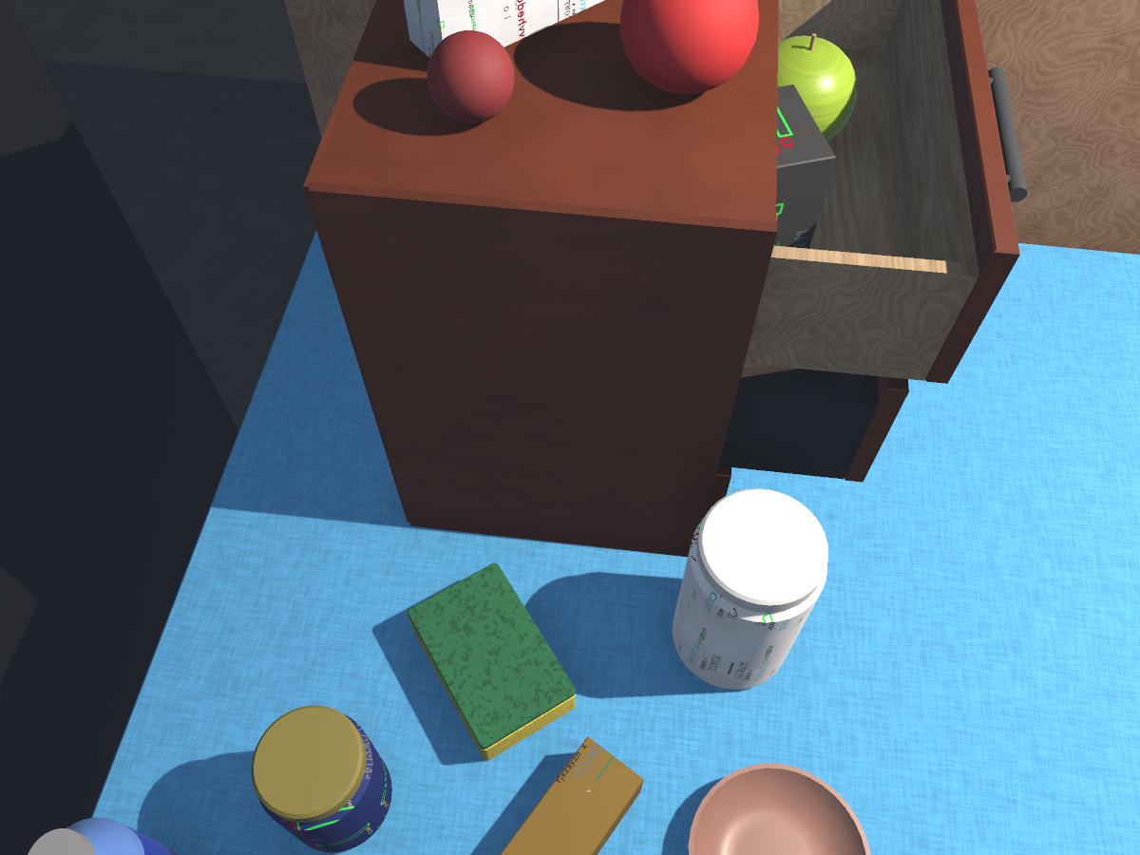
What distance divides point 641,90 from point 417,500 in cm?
34.8

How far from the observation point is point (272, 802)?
0.545m

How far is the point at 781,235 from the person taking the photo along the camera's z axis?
569mm

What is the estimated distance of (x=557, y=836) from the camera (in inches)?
23.33

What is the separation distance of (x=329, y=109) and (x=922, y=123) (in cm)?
57.0

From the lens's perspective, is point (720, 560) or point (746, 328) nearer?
point (746, 328)

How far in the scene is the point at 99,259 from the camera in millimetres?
1035

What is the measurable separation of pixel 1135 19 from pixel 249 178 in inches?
63.39

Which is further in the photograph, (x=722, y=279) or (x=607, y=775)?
(x=607, y=775)

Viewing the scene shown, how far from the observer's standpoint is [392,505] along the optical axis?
762 millimetres

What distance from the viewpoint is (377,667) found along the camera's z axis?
0.690m

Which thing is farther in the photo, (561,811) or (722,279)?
(561,811)

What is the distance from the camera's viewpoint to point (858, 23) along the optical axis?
0.678 metres

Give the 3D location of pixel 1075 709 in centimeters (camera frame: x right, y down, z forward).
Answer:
(35.4, 19.7, 67.3)

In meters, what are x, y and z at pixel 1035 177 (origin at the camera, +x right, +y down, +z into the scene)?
(0.421, -0.226, 0.869)

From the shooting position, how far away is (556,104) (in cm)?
49.4

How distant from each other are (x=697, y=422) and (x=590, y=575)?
197 millimetres
